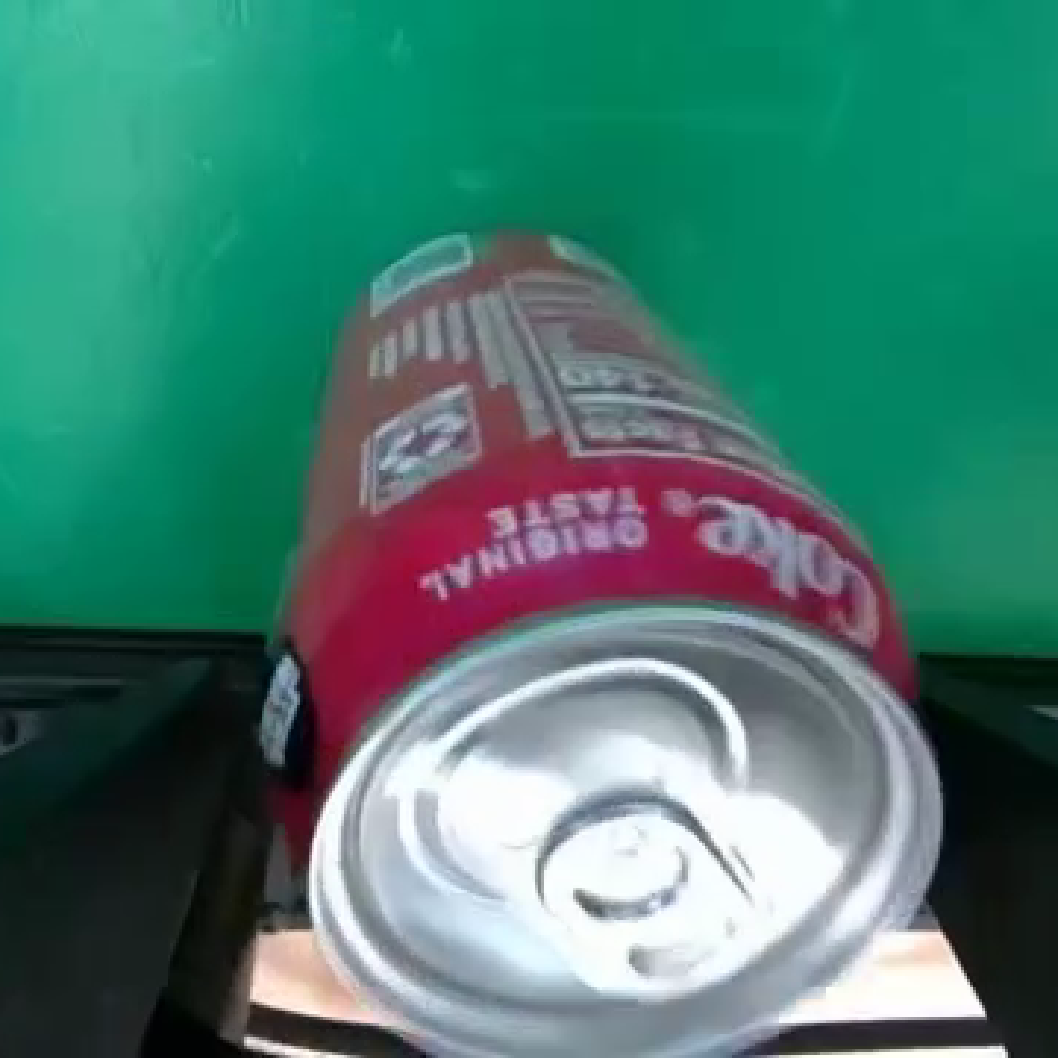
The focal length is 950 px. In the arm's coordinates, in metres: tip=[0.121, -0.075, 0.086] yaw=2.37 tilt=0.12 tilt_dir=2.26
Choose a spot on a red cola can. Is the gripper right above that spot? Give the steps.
Red cola can: at (598, 750)
Spot straight below the gripper: (547, 704)
Offset right in the image: about -0.003 m
Offset up in the image: about 0.016 m, ignoring height (the point only appears below the landing spot because of the viewpoint)
Image right, in the arm's axes = (cos(yaw), sin(yaw)) = (cos(2.37), sin(2.37)) = (-0.717, 0.697)
Image up, in the arm's axes = (-sin(yaw), cos(yaw)) = (-0.697, -0.717)
Move = offset right * image right + offset up * image up = -0.003 * (-0.717, 0.697) + 0.016 * (-0.697, -0.717) = (-0.009, -0.014) m
New position = tip + move = (0.121, -0.075) + (-0.009, -0.014) = (0.112, -0.089) m
Length of the move = sqrt((-0.009)^2 + (-0.014)^2) = 0.017 m
Lined up (within 0.02 m)? 0.017 < 0.02, so yes
